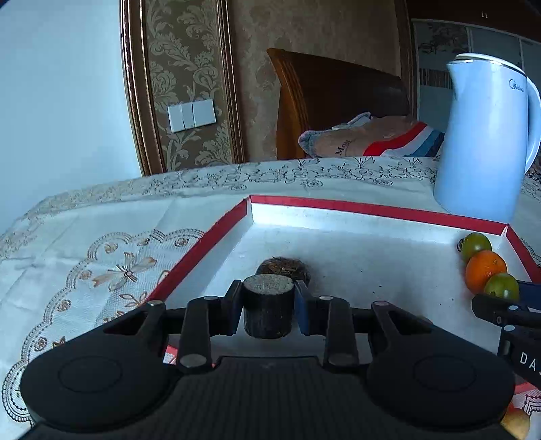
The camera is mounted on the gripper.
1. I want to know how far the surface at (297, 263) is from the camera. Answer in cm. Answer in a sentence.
The camera is 19.7cm from the surface at (297, 263).
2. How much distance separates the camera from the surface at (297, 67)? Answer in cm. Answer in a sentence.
Its depth is about 100.1cm.
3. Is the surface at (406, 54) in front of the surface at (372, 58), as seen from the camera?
no
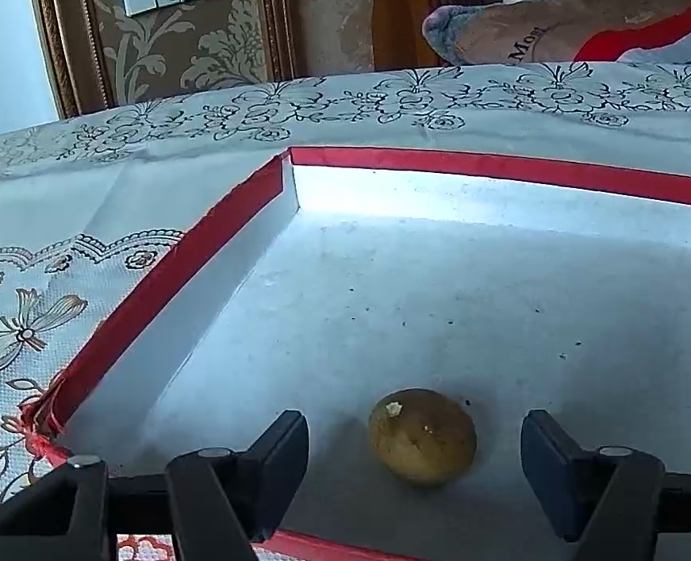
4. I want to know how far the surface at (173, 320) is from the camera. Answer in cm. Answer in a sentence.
The camera is 22.6cm from the surface at (173, 320).
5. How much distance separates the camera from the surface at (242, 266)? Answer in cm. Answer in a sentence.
Its depth is about 26.5cm.
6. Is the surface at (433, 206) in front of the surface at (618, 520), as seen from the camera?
no
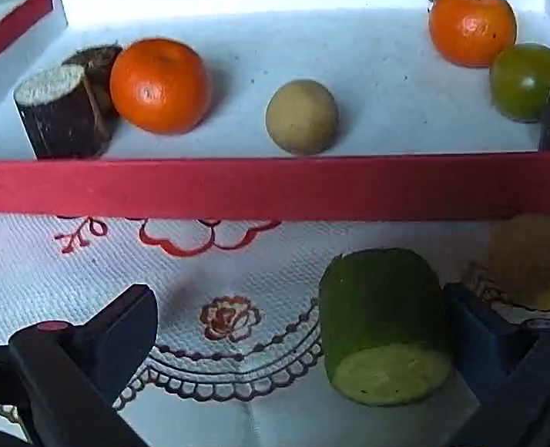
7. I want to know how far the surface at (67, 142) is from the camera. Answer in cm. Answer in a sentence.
The camera is 22.4cm from the surface at (67, 142).
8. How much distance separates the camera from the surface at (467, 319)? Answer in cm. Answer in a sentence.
Its depth is about 12.1cm.
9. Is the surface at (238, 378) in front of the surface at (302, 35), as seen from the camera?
yes
